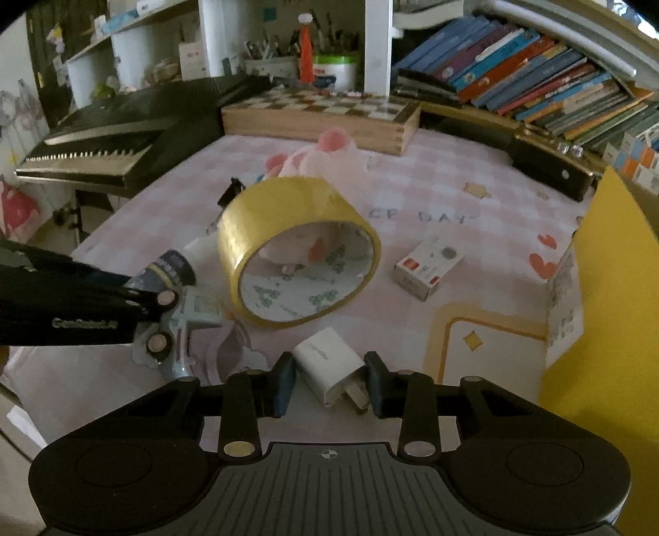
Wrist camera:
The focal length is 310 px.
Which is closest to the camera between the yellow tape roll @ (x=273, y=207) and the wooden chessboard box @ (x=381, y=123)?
The yellow tape roll.
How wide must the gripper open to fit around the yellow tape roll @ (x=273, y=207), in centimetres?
7.5 cm.
